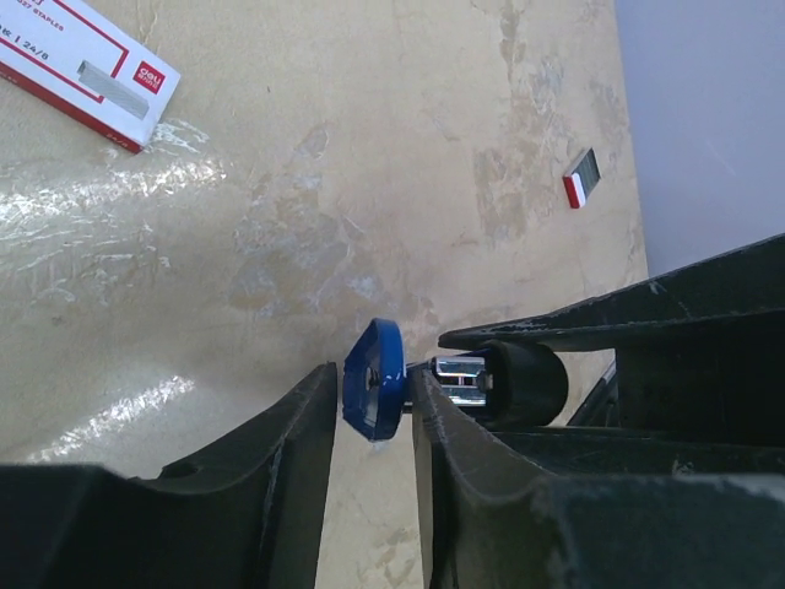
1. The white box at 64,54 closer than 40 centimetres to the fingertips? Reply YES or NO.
YES.
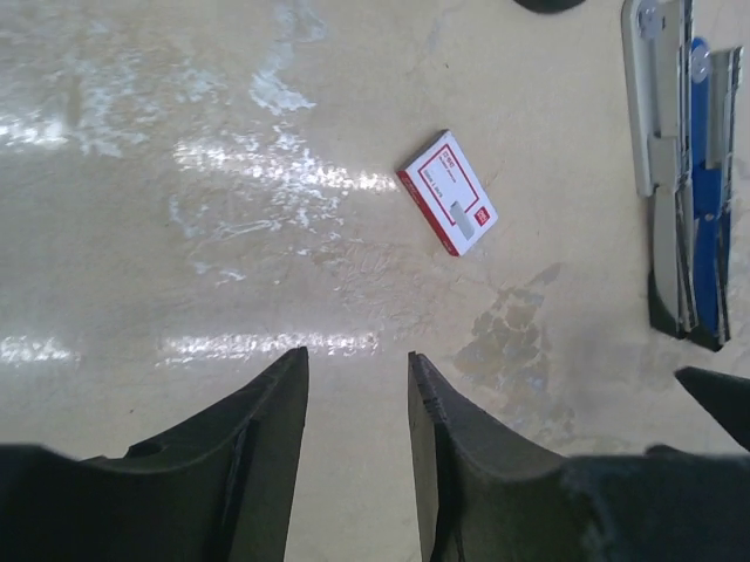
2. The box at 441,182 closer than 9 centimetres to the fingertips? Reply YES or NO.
NO.
